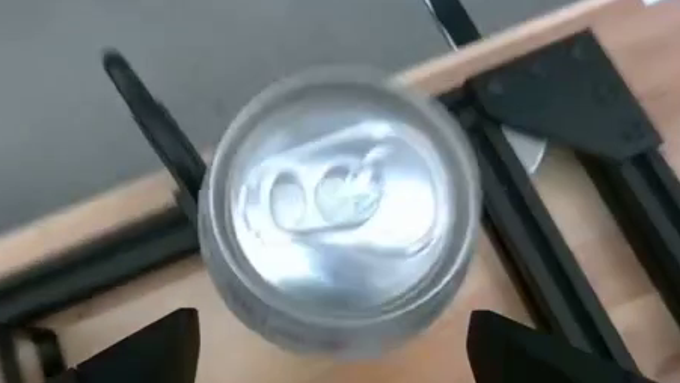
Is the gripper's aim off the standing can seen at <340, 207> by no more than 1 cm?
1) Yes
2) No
2
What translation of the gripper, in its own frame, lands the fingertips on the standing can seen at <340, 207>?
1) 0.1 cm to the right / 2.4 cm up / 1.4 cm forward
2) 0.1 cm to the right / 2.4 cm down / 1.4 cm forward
1
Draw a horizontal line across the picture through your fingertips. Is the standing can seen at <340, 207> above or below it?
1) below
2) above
2
